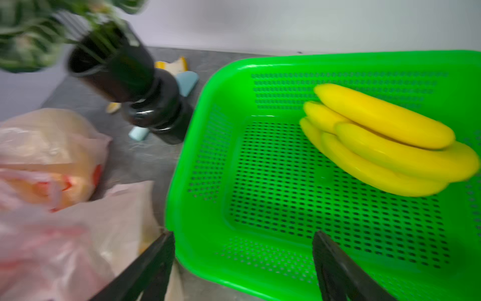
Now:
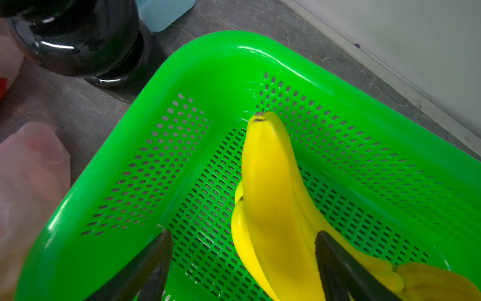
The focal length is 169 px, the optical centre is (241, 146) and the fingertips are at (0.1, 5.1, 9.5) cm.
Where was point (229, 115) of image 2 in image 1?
[242, 117]
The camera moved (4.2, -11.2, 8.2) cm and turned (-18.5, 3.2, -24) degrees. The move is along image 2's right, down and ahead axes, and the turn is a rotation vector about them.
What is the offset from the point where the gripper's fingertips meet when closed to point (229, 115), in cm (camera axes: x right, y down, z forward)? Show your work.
In image 1: (242, 117)
Lens distortion: small
With the camera's turn undone = (242, 117) rotated by (18.5, -3.2, 24) degrees = (258, 58)
Disparity in y = 58 - 115 = -57 px
Pixels from centre = 58 - 146 = -88 px
Depth = (focal length × move down - pixels from centre × move ahead) / disparity = (169 × (-11.2) - (-88) × 8.2) / (-57) = (-1892.8 - (-721.6)) / (-57) = -1171.2 / (-57) = 20.5 cm
Right of the camera ≈ -1.5 cm
Down from the camera ≈ -3.5 cm
Offset = (right, down, depth) - fingertips = (-1.5, -3.5, 20.5) - (0.1, 5.1, 9.5) = (-1.6, -8.6, 11.0) cm
Would closing now pinch that exact spot? no
